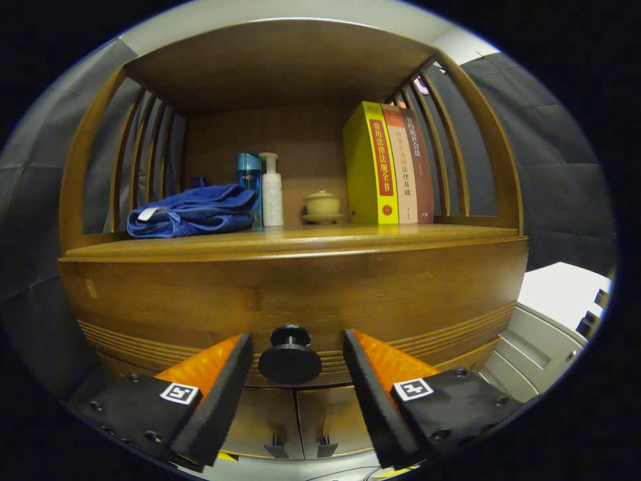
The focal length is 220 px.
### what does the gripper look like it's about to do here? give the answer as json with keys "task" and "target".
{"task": "probably pulling open a drawer", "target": "round black drawer knob"}

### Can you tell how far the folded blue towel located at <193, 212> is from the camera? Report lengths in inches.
About 9.9 inches.

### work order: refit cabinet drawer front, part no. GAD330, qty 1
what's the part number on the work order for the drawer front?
GAD330

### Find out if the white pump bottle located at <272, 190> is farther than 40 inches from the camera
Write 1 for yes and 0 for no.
0

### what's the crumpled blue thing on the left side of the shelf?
it looks like a folded blue cloth or towel.

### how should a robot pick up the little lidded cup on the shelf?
gently, keeping it upright

